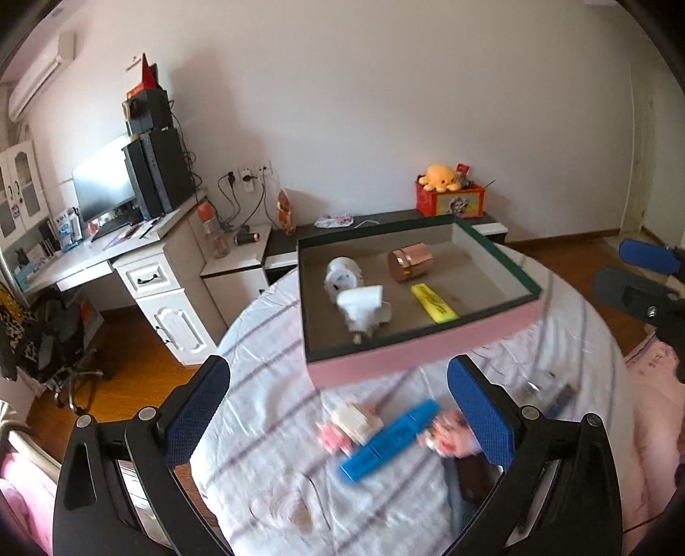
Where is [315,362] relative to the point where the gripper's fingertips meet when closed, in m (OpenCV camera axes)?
(-0.019, 0.039, 0.101)

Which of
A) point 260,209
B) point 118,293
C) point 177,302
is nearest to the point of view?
point 177,302

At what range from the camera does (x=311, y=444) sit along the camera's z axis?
20.6cm

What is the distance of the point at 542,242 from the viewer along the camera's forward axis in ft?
5.278

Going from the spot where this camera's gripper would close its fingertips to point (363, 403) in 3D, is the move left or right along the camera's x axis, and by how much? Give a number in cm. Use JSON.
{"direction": "right", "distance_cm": 2.7}

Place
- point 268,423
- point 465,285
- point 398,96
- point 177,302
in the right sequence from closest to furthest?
point 268,423, point 465,285, point 177,302, point 398,96

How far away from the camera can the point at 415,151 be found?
3.955ft

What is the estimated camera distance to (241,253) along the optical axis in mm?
1138

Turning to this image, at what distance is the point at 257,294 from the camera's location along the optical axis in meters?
1.150

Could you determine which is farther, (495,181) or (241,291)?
(495,181)

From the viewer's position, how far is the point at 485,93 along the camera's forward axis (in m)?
1.004

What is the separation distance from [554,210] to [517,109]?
2.797ft

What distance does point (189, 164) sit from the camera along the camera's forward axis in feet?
3.630

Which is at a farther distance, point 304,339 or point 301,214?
point 301,214

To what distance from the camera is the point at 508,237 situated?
61.19 inches

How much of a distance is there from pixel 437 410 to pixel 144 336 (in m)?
1.813

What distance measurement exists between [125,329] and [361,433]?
203.6 cm

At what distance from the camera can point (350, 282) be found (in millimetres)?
334

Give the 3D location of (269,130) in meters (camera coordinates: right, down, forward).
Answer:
(-0.318, -0.718, 1.079)

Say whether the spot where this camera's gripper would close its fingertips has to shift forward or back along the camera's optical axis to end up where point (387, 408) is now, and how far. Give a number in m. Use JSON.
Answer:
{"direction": "forward", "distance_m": 0.098}

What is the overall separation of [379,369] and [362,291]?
87 mm

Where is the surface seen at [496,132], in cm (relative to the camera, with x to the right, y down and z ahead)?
(92.8, -86.2, 113.7)

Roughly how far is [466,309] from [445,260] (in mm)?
117

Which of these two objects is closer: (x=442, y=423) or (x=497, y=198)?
(x=442, y=423)

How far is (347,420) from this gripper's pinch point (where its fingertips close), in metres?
0.109

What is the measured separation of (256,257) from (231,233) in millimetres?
335

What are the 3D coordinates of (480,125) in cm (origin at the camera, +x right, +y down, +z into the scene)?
(80.3, -86.7, 111.9)
